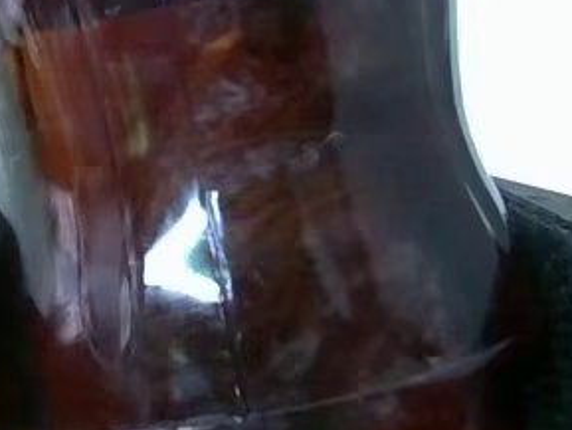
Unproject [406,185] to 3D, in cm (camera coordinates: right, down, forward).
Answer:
(1.1, -0.3, 7.4)

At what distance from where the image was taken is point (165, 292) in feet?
0.225

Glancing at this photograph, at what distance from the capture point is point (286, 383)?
6.9 cm

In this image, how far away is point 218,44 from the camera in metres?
0.065

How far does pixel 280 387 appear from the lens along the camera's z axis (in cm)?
6.9

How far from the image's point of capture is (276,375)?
0.225 ft

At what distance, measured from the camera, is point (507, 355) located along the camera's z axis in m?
0.079

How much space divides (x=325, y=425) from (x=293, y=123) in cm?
2.6

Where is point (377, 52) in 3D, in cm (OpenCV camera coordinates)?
(0.8, -1.5, 7.2)

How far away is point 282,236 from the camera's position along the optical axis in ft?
0.228

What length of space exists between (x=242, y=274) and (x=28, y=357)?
0.022 metres

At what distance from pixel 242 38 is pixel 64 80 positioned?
0.016 meters

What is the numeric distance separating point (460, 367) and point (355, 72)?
28 millimetres

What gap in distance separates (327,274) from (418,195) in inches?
0.47

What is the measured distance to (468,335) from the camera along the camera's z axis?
0.075 metres

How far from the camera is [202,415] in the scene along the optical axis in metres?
0.068

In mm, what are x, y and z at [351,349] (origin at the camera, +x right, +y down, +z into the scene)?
(5, 11, 70)
